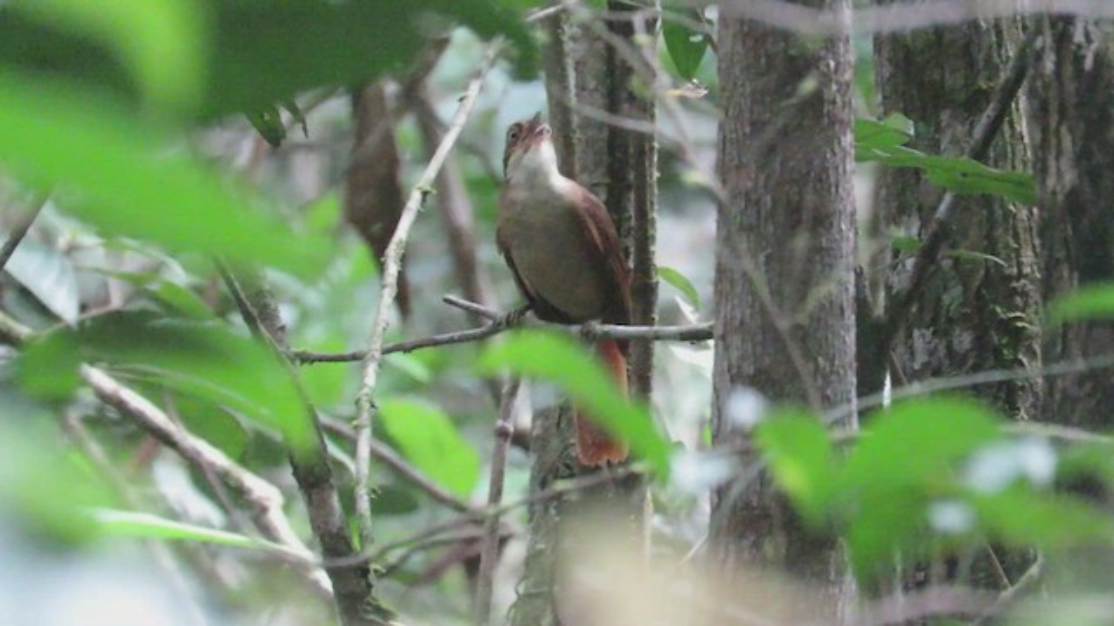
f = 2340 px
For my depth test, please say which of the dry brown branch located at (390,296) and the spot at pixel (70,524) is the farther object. The dry brown branch located at (390,296)
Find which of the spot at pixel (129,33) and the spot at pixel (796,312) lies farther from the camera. The spot at pixel (796,312)
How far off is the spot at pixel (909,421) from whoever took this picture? About 71.9 cm
